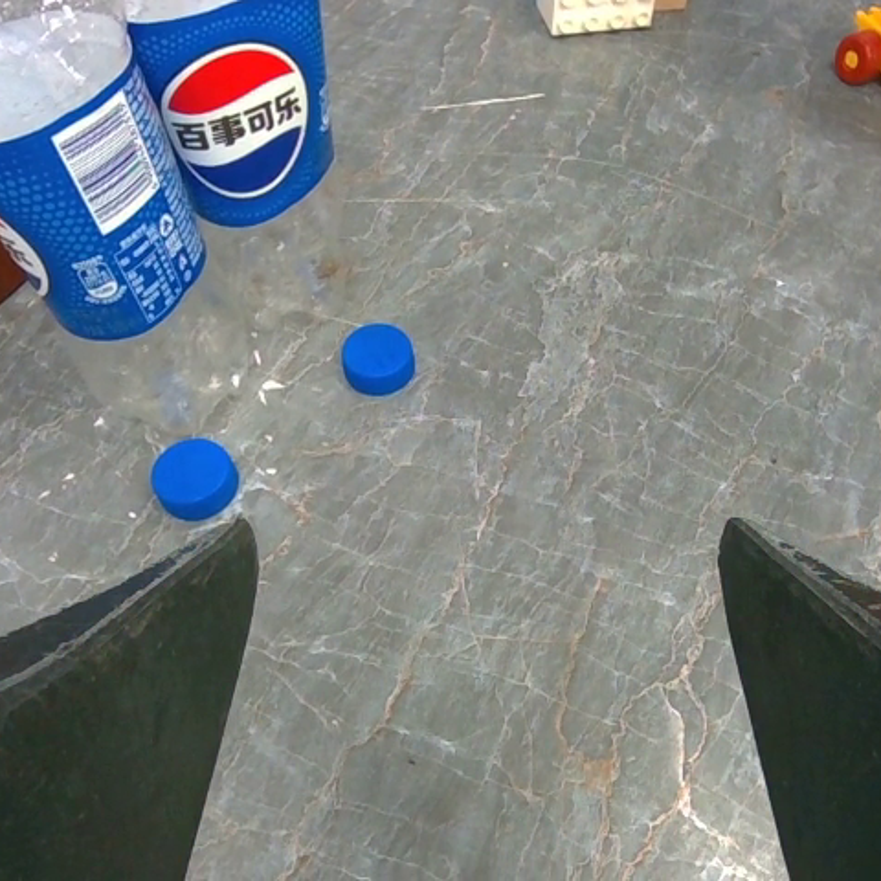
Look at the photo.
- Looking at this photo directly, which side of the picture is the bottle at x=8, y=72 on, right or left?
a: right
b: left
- b: left
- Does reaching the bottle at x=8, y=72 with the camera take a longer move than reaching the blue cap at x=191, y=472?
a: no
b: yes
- a: no
